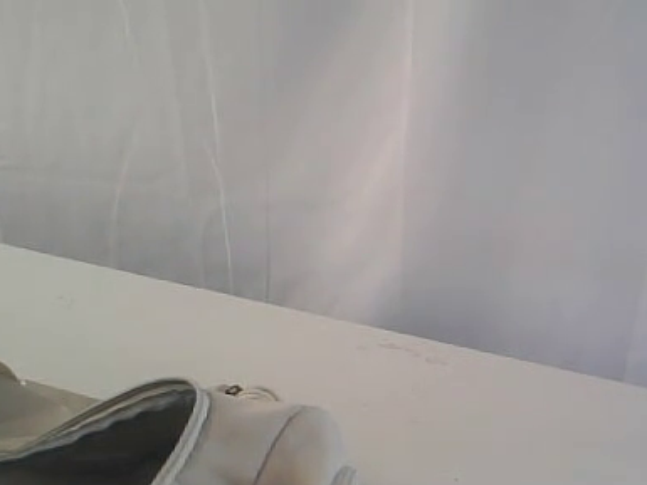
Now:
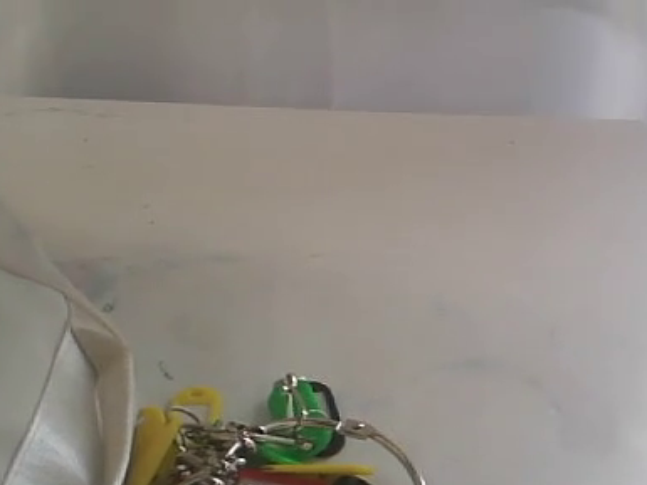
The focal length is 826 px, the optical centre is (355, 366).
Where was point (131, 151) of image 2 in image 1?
[449, 409]
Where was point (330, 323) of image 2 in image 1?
out of view
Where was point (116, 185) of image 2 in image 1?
[433, 449]
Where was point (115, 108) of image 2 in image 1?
[440, 351]
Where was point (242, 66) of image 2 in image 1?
[555, 324]
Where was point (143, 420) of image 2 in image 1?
out of view
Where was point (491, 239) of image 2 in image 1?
out of view
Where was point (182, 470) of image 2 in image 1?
out of view
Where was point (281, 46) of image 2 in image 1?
[594, 315]
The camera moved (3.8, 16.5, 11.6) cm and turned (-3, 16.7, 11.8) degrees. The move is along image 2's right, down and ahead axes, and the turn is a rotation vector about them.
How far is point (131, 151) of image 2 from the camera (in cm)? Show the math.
In image 1: (449, 409)
Lens distortion: small
Without the rotation = (449, 409) rotated by (3, -16.7, -11.8) degrees = (210, 371)
Disparity in y = 371 − 151 = 220 px
Pixels from centre = 371 − 366 = 5 px
Depth = (focal length × move down − pixels from centre × move ahead) / disparity = (826 × 16.5 − 5 × 11.6) / 220 = (13629 − 58) / 220 = 13571 / 220 = 61.7 cm
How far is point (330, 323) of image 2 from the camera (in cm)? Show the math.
In image 1: out of view, so can't triangulate
Depth ≈ 45.0 cm
